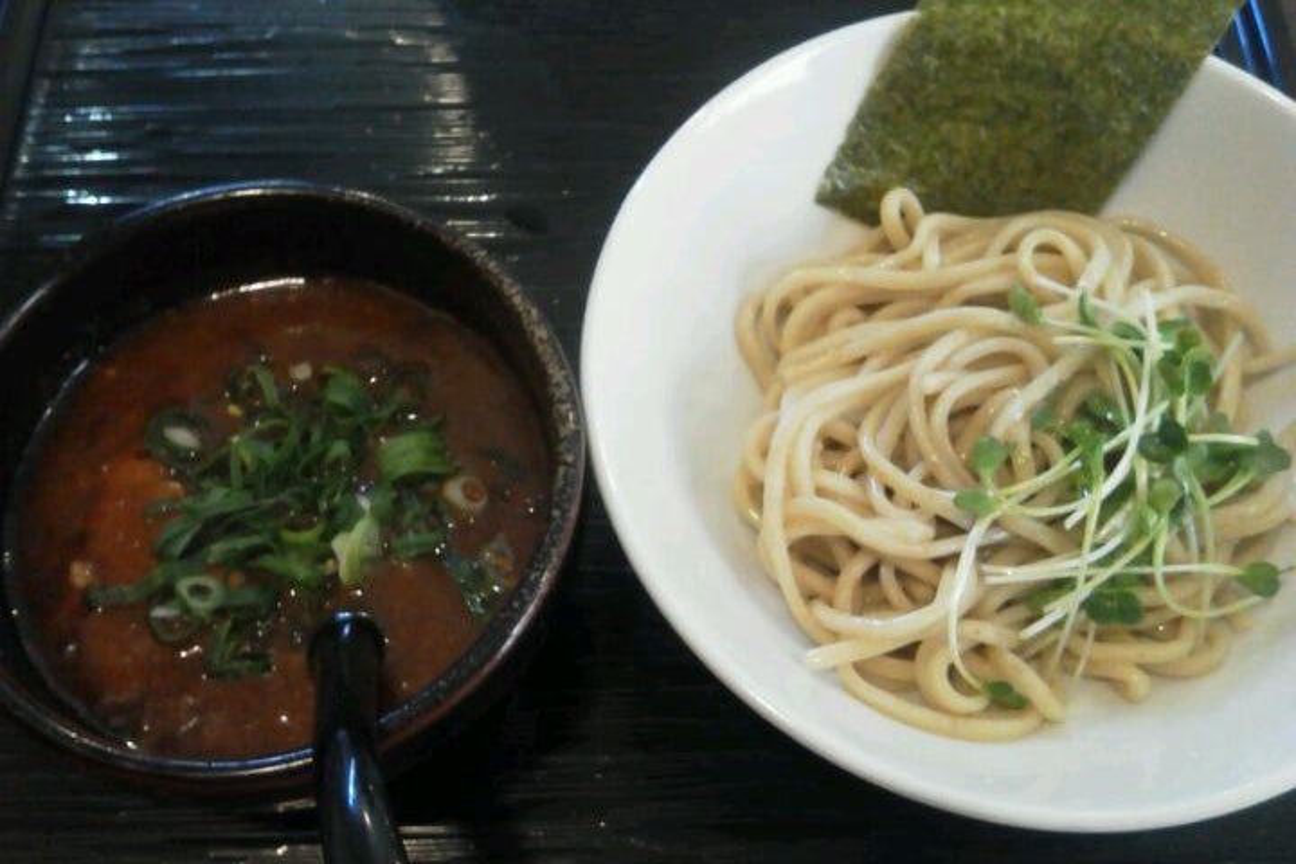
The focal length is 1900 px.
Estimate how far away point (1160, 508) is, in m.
0.464
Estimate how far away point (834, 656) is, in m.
0.462
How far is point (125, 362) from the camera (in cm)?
52.2
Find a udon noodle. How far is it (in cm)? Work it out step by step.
Position in the image: (1010, 465)
Endpoints: (767, 400), (1286, 519)
Span in the image = sqrt((1286 - 767)^2 + (519 - 400)^2) = 532 px
Actual span ≈ 13.7 cm
Depth = focal length * actual span / span in the image = 1900 * 13.7 / 532 = 48.9 cm
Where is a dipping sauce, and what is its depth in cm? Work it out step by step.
Position in the image: (274, 508)
Endpoints: (29, 634), (515, 382)
Span in the image = sqrt((515 - 29)^2 + (634 - 382)^2) = 547 px
Actual span ≈ 14.3 cm
Depth = focal length * actual span / span in the image = 1900 * 14.3 / 547 = 49.7 cm
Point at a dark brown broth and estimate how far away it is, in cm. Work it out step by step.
Position in the image: (125, 481)
Endpoints: (38, 647), (499, 362)
Span in the image = sqrt((499 - 38)^2 + (647 - 362)^2) = 542 px
Actual span ≈ 14.3 cm
Depth = focal length * actual span / span in the image = 1900 * 14.3 / 542 = 50.1 cm
